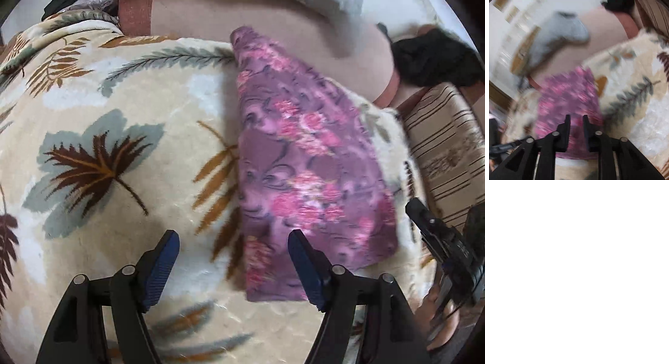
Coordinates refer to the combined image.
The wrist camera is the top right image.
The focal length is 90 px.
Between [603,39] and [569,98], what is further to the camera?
[603,39]

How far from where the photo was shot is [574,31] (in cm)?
31.3

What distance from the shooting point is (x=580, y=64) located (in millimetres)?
435

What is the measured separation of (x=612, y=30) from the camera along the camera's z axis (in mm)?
311

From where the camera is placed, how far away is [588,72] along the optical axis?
0.288m

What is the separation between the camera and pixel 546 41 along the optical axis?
32.5 cm

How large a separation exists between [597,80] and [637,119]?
169 millimetres

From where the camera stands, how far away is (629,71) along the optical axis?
199 millimetres

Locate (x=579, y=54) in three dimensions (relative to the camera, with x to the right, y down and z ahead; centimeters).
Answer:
(0.4, -18.0, 40.4)

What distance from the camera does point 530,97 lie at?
555mm

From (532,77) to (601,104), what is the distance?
20.10 inches

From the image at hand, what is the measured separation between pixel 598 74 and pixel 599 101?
0.104m

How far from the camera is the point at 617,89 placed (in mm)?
193

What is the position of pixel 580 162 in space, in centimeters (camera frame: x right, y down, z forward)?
(0.5, 15.0, 13.1)

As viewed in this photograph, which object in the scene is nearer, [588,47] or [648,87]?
[648,87]

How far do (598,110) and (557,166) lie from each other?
0.589 feet

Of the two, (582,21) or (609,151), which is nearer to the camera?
(609,151)

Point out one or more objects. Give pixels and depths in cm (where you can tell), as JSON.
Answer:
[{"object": "white wall", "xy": [490, 32]}, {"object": "garment", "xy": [567, 94], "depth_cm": 24.0}, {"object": "grey cloth", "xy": [562, 37], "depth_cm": 32.1}]
